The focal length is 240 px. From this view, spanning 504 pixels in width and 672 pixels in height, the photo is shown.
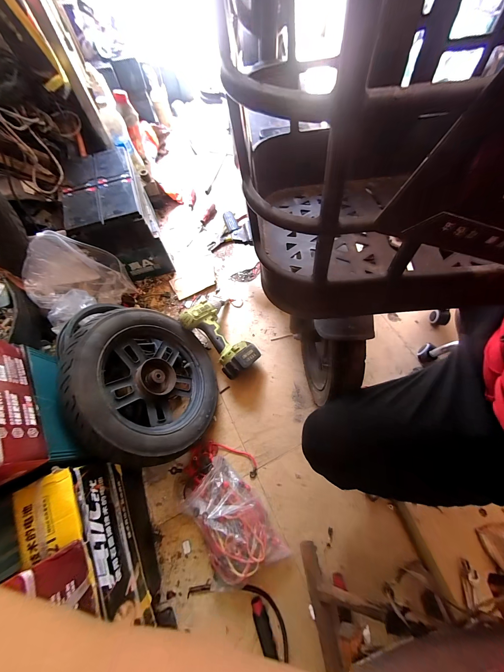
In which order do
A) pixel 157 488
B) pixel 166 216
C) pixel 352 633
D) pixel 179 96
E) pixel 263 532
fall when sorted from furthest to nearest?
1. pixel 179 96
2. pixel 166 216
3. pixel 157 488
4. pixel 263 532
5. pixel 352 633

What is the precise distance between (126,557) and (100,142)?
115.4 centimetres

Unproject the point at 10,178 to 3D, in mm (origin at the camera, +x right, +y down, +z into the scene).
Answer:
(-665, -433, 658)

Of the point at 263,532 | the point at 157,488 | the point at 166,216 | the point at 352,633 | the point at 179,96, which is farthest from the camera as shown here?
the point at 179,96

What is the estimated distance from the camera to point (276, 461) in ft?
2.11

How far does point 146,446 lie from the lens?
1.555 ft

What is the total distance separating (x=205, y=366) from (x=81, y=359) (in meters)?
0.31

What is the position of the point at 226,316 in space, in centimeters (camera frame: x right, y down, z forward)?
(-8.8, -6.7, 81.9)

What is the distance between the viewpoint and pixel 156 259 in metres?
0.81

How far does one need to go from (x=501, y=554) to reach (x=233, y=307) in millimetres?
916

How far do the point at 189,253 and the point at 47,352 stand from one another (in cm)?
56.2

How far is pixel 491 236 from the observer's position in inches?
5.40

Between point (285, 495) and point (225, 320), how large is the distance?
0.53 meters

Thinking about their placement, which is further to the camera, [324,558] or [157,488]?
[157,488]

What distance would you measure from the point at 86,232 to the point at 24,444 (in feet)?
1.79

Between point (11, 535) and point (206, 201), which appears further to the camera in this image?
point (206, 201)

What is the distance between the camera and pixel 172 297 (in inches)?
33.25

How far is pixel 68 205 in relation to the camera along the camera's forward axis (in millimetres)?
659

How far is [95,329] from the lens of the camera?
493mm

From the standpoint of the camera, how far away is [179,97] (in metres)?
1.26

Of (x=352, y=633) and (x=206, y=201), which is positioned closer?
(x=352, y=633)

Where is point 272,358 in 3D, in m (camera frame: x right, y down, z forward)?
(0.065, 0.071, 0.760)

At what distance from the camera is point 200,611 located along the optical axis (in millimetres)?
525
